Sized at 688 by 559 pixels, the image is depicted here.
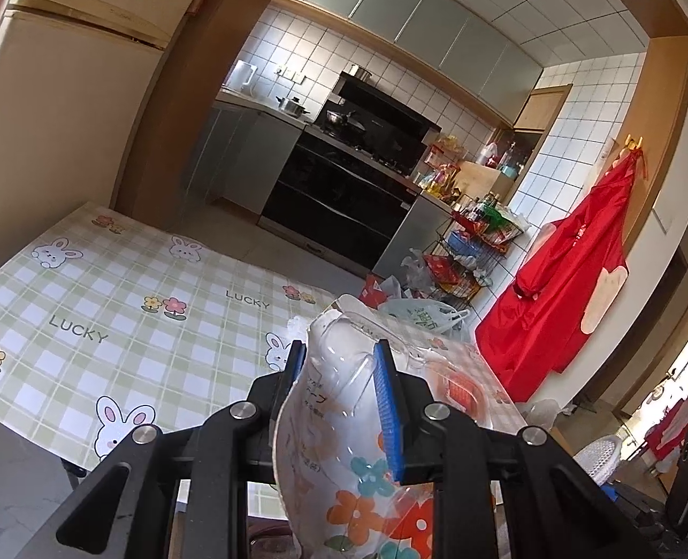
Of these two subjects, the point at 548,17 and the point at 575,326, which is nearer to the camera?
the point at 575,326

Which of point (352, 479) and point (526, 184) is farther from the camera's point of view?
point (526, 184)

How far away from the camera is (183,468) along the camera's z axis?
0.065 meters

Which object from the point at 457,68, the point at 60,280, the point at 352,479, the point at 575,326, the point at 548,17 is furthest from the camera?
the point at 457,68

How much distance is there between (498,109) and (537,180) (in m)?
0.866

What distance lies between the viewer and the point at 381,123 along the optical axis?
240.7 centimetres

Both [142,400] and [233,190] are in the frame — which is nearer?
[142,400]

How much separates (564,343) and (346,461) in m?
1.199

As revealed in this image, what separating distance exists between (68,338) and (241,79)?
2531mm

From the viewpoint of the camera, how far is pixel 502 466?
6.7cm

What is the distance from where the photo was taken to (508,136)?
2231 millimetres

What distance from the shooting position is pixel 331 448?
10.4 centimetres

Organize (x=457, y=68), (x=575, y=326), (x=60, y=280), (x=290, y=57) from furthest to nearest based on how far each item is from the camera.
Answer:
(x=290, y=57), (x=457, y=68), (x=575, y=326), (x=60, y=280)

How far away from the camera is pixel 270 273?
2.568ft

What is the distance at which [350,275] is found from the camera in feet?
7.932

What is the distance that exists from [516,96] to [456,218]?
1337 mm

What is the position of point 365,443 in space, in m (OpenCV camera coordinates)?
(0.008, 0.057, 0.104)

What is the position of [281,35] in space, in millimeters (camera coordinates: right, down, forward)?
(-520, -2032, 2163)

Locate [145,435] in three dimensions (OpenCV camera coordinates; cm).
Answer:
(-4.9, 4.0, 6.4)

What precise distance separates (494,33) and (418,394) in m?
2.890

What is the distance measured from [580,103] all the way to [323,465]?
2.329m

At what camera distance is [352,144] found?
7.353 ft

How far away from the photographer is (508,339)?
3.889 ft
